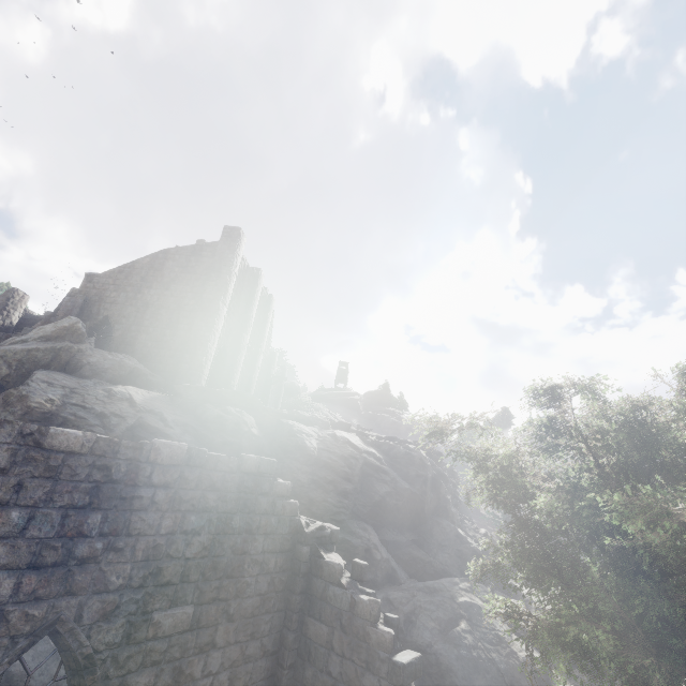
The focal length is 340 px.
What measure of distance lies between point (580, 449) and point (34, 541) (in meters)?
11.3

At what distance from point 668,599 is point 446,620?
11633 millimetres

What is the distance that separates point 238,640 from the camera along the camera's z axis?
742 centimetres

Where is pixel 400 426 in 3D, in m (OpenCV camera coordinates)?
(11.66, 16.89, 69.75)

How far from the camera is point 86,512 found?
18.8 ft

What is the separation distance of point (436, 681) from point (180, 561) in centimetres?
1164

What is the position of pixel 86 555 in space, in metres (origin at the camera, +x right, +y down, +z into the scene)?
(-4.23, 3.51, 5.66)

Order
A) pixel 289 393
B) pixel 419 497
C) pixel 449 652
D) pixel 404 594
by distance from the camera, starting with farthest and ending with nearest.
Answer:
pixel 289 393
pixel 419 497
pixel 404 594
pixel 449 652

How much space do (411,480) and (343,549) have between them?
240 inches

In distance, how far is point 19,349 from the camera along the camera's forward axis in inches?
580

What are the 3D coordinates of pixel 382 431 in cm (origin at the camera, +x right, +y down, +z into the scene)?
(832, 1880, 7294)

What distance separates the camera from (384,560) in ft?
50.2

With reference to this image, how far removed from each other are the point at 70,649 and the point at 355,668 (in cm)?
528

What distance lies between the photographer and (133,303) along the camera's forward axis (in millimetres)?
23453

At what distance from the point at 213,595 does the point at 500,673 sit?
1330 centimetres

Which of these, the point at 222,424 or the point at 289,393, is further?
the point at 289,393

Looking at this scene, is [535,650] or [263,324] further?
[263,324]

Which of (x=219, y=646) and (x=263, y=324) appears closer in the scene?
(x=219, y=646)

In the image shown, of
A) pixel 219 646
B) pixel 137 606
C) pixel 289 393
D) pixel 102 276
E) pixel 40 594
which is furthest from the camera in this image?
pixel 289 393

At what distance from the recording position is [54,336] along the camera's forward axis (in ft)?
53.5

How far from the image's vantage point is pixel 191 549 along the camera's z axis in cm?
693

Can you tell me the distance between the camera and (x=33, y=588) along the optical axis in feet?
16.9

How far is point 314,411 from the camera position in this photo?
4353 centimetres
